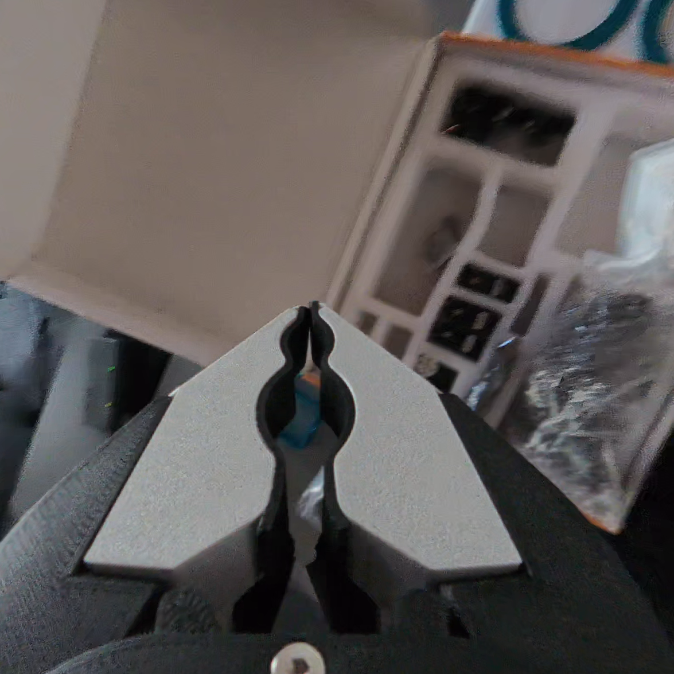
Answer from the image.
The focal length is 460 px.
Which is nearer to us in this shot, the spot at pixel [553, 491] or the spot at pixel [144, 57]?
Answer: The spot at pixel [553, 491]
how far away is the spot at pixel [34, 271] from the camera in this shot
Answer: 40.6 centimetres
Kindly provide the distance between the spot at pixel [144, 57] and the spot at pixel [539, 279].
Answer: 39.3 centimetres
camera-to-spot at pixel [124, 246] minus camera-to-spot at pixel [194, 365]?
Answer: -15.7 centimetres
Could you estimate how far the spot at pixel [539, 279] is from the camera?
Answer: 40.0 centimetres
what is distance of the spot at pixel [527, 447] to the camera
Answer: 37.0 centimetres
